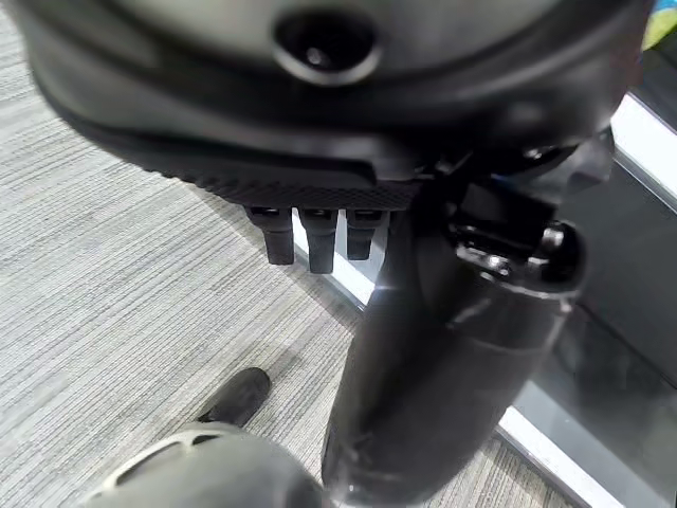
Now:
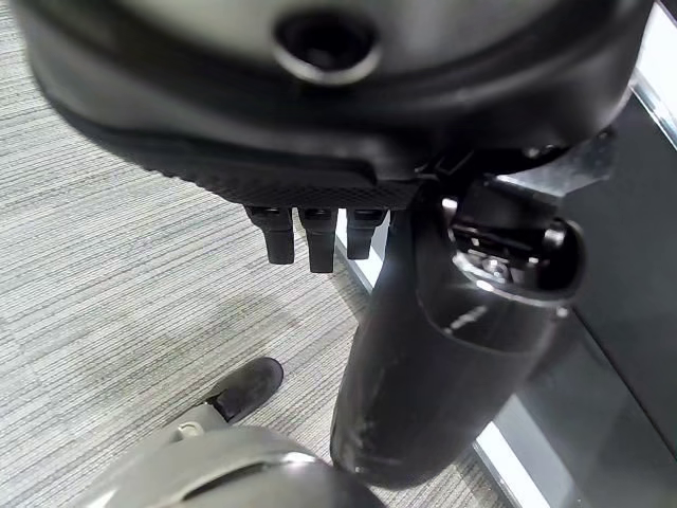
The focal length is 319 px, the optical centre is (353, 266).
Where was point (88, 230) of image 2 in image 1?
[48, 289]
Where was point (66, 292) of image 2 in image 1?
[38, 351]
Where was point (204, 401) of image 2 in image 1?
[195, 422]
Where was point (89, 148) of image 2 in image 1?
[34, 214]
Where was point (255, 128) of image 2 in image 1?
on the gripper
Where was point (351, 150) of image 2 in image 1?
on the gripper
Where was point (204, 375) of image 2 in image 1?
[191, 398]
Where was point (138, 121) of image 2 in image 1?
on the gripper
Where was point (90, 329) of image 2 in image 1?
[69, 381]
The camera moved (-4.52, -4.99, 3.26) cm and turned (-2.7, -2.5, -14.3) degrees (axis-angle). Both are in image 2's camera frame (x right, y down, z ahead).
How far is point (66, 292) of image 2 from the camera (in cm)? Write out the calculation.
In image 1: (38, 351)
Lens distortion: small
Corrected for the turn = (38, 351) rotated by (2.7, 2.5, 14.3) degrees = (57, 257)
Shift in y = 257 − 292 = -35 px
Pixels from centre = 257 − 266 = -9 px
Depth = (focal length × move down − pixels from centre × move ahead) / shift = (319 × (-4.99) − (-9) × 3.26) / (-35) = (-1591.81 − (-29.34)) / (-35) = -1562.47 / (-35) = 44.6 cm
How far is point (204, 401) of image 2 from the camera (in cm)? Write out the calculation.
In image 1: (195, 422)
Lens distortion: small
Corrected for the turn = (195, 422) rotated by (2.7, 2.5, 14.3) degrees = (184, 361)
Shift in y = 361 − 401 = -40 px
Pixels from centre = 361 − 266 = 95 px
Depth = (focal length × move down − pixels from centre × move ahead) / shift = (319 × (-4.99) − 95 × 3.26) / (-40) = (-1591.81 − 309.7) / (-40) = -1901.51 / (-40) = 47.5 cm
